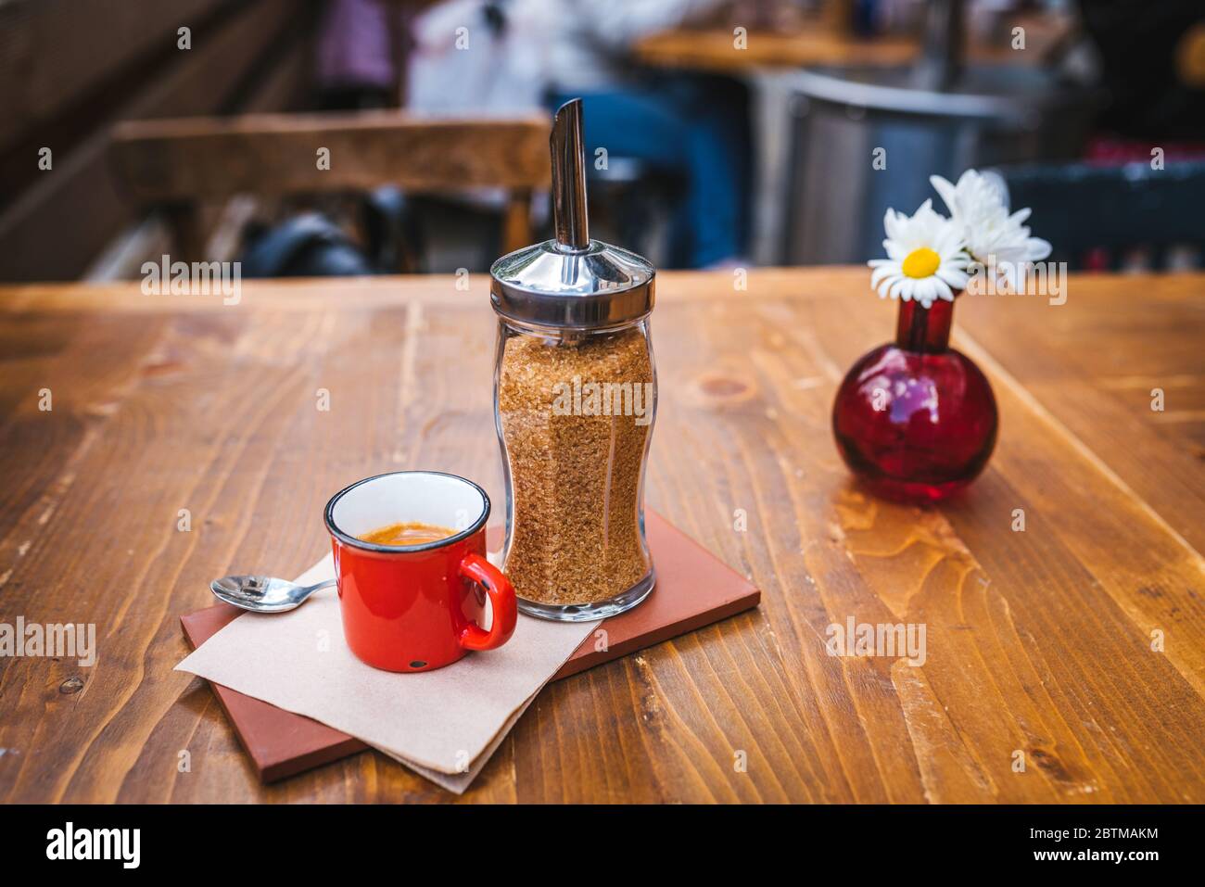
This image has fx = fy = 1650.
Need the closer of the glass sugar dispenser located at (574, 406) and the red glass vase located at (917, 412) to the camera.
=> glass sugar dispenser
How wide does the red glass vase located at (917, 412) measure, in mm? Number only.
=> 73
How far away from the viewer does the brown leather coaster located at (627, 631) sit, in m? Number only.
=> 0.640
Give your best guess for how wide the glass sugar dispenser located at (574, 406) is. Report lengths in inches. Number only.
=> 2.4
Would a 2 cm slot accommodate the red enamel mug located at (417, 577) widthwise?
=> No
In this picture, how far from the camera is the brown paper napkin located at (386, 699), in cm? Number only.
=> 59.6
